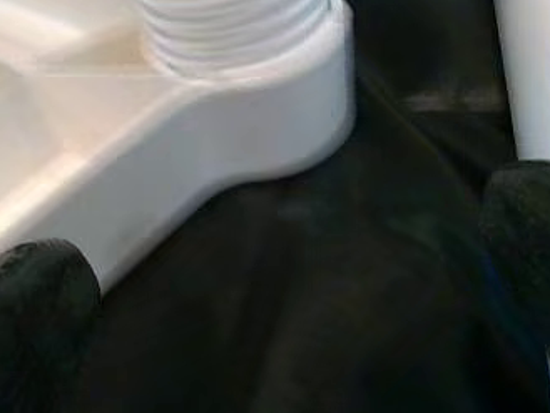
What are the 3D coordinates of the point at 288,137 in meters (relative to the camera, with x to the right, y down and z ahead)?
(0.003, -0.016, 0.160)

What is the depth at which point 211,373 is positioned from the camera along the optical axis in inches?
4.98

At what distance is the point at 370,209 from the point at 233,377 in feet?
0.170

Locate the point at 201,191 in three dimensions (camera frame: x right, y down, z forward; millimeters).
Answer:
(-18, -4, 161)

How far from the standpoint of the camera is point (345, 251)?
0.481 feet

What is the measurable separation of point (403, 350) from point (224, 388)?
3.3cm

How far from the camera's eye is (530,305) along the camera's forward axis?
0.311 feet

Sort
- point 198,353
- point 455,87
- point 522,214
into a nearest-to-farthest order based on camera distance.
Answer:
point 522,214 → point 198,353 → point 455,87

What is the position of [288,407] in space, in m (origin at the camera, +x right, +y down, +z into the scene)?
(0.002, 0.034, 0.121)

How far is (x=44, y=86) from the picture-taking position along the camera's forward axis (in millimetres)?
163

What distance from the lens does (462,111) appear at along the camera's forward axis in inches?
6.92

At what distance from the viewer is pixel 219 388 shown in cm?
12.4

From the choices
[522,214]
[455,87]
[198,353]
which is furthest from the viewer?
[455,87]

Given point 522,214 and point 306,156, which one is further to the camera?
point 306,156

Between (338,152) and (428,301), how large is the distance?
50 millimetres

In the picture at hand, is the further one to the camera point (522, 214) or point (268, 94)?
point (268, 94)

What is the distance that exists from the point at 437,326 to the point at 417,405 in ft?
0.055

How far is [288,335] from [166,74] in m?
0.066

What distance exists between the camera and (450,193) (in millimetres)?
155

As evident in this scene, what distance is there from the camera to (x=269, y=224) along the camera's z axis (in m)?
0.155

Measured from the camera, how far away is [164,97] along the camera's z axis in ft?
0.492

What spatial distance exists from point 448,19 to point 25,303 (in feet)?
0.556

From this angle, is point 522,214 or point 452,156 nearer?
point 522,214
